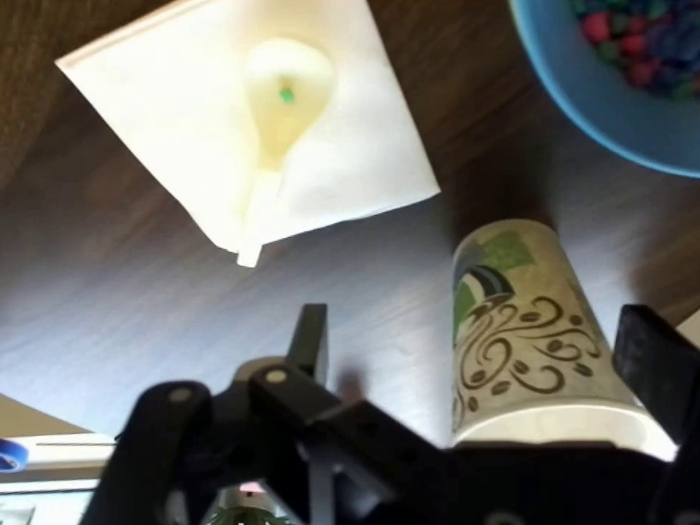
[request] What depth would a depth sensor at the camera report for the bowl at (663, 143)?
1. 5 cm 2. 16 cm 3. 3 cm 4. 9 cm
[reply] 2
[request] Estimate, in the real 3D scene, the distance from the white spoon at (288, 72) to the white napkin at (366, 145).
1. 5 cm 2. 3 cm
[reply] 1
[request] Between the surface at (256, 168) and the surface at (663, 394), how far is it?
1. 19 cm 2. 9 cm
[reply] 1
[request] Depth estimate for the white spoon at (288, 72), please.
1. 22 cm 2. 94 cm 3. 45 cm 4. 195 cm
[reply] 1
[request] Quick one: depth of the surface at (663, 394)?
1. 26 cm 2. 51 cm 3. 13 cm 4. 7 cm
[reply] 3
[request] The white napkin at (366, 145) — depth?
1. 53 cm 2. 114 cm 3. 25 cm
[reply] 3
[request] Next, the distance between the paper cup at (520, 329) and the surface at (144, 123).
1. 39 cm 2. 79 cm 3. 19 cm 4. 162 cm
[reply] 3
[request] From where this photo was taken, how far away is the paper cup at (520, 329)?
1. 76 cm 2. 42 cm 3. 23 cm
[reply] 3
